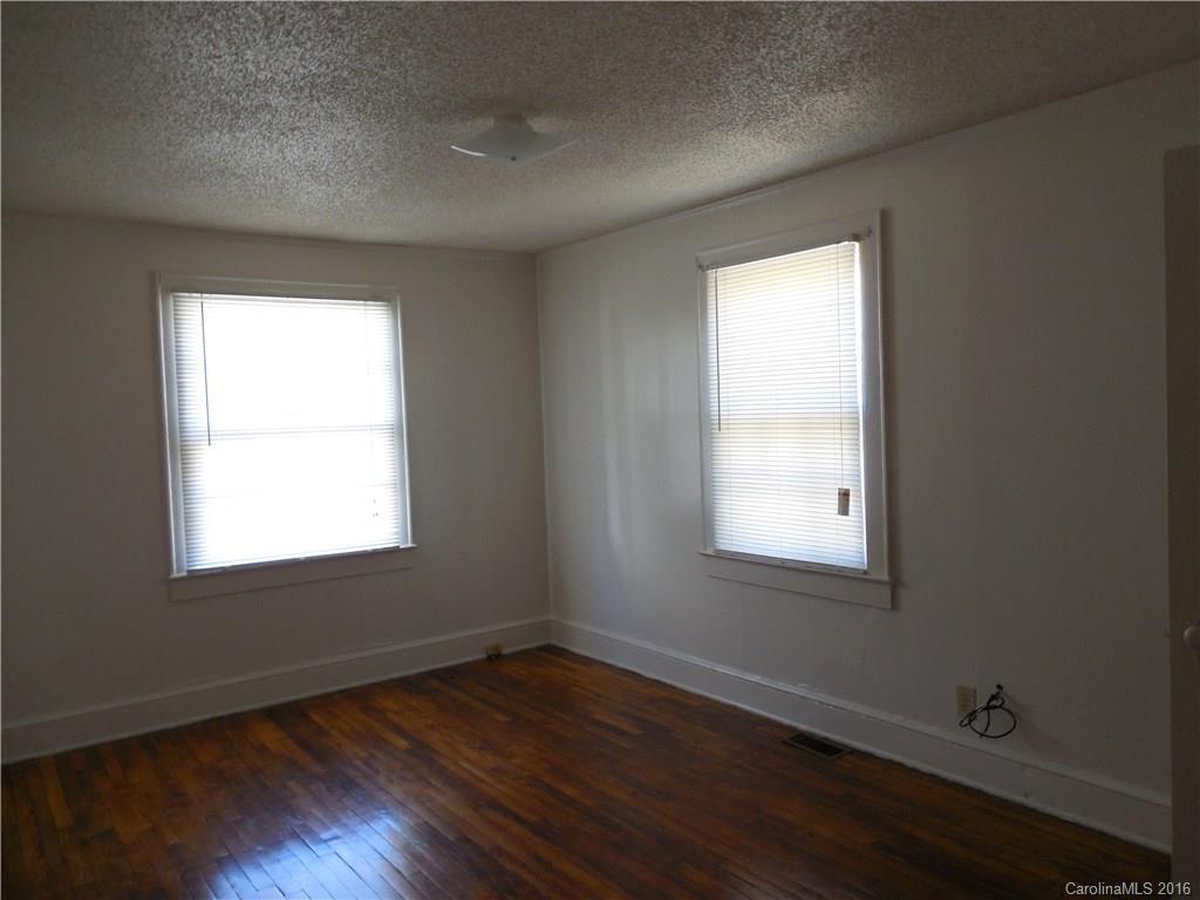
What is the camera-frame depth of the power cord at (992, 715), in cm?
315.2
